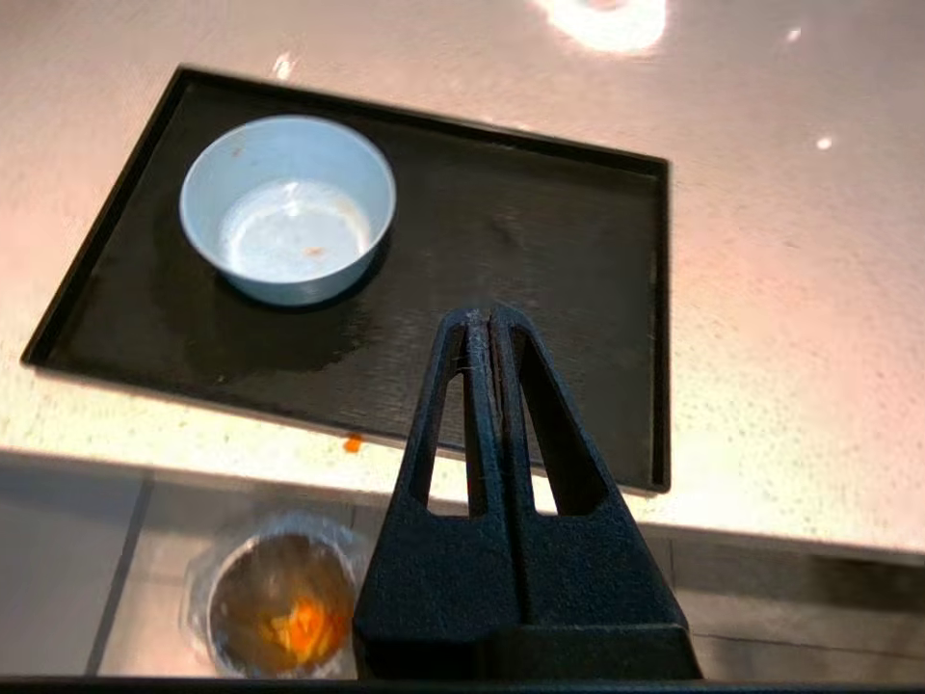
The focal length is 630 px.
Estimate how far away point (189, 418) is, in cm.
35.8
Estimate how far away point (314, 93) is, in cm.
45.4
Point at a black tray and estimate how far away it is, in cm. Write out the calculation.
Location: (527, 229)
Edges: (98, 216), (668, 327)
Size in the image = √((668 - 98)² + (327 - 216)²) = 581 px
Physical size ≈ 36.6 cm
Depth = focal length · physical size / size in the image = 630 · 36.6 / 581 = 39.7 cm
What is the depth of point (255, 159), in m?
0.399
